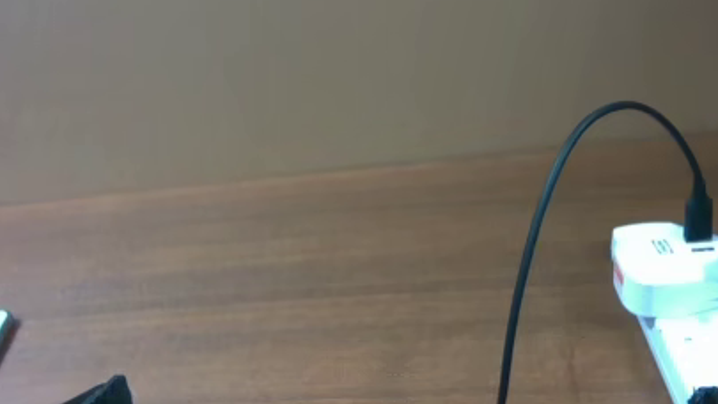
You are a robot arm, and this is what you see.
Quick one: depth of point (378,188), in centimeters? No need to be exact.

59 centimeters

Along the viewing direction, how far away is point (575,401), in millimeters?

307 millimeters

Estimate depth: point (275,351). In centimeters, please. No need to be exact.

39 centimeters

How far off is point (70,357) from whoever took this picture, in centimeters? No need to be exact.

43 centimeters

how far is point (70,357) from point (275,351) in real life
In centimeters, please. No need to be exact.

16 centimeters

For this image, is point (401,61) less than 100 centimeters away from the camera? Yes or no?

Yes

